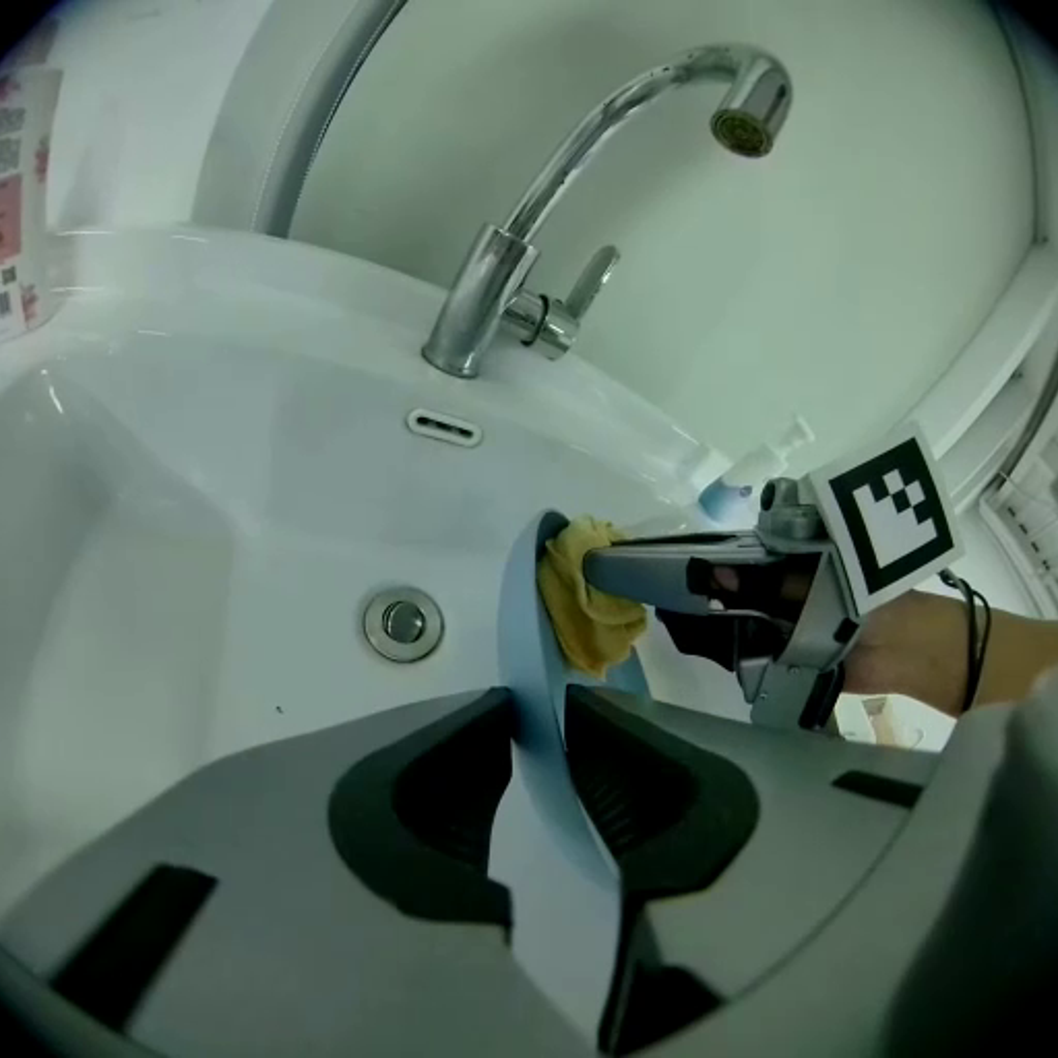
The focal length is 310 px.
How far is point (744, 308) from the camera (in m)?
0.387
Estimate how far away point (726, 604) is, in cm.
13.7
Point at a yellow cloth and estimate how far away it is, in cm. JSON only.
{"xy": [592, 618], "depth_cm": 18.7}
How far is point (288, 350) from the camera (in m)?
0.141
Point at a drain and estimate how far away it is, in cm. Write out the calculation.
Pixel: (401, 618)
Endpoints: (364, 625), (443, 625)
Size in the image = 443 - 364 = 79 px
Actual size ≈ 6.2 cm
Depth = focal length * actual size / size in the image = 310 * 6.2 / 79 = 24.3 cm
